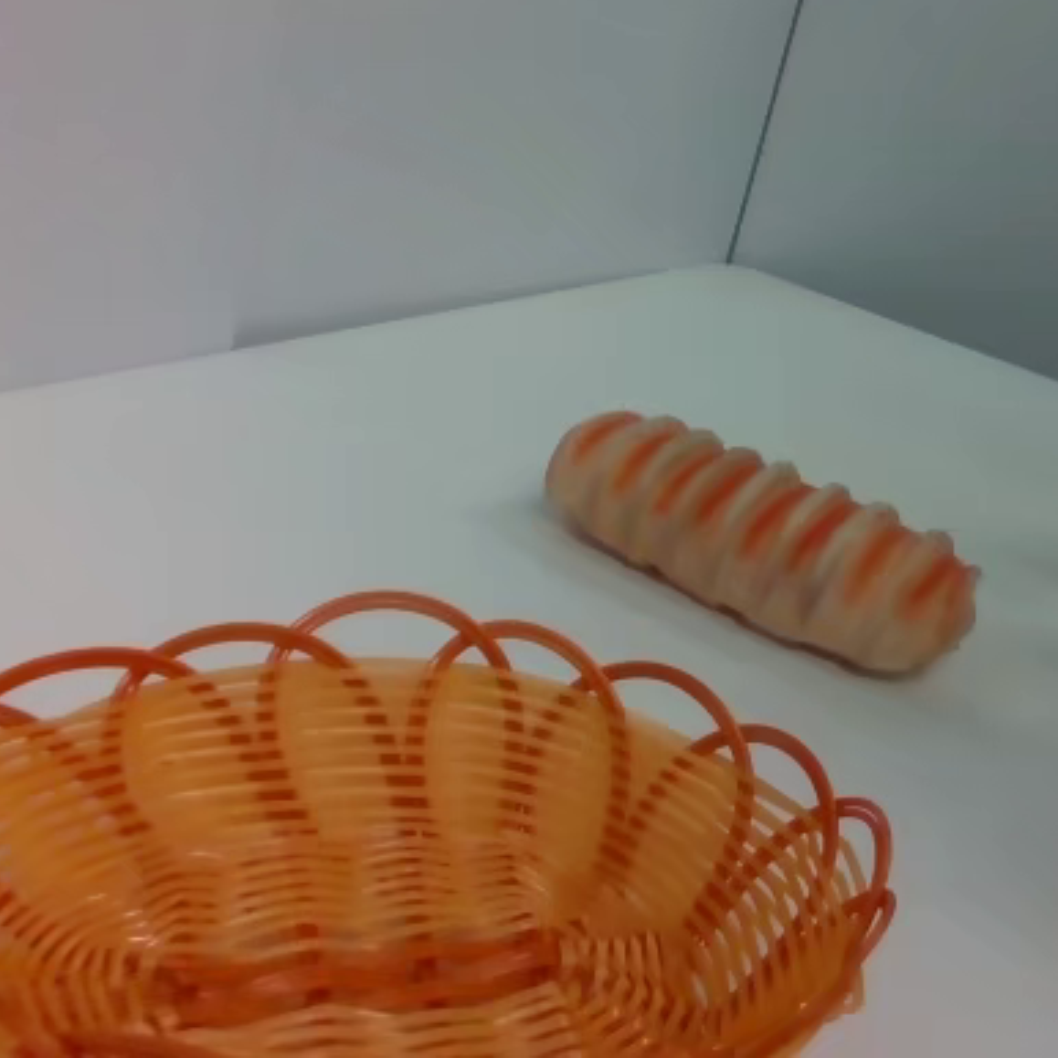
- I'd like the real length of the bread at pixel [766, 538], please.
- 0.139 metres
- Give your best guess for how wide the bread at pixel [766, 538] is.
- 0.052 metres
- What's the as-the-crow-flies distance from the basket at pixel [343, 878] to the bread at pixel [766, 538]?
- 0.200 metres
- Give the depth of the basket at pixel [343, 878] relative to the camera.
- 0.324 metres
